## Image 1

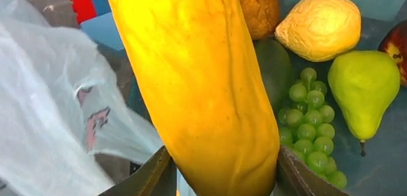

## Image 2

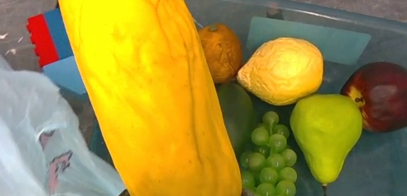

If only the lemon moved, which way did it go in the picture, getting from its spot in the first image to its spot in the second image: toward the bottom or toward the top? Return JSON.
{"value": "toward the bottom"}
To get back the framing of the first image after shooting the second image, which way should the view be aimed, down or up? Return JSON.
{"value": "down"}
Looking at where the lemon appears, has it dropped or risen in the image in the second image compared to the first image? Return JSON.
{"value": "dropped"}
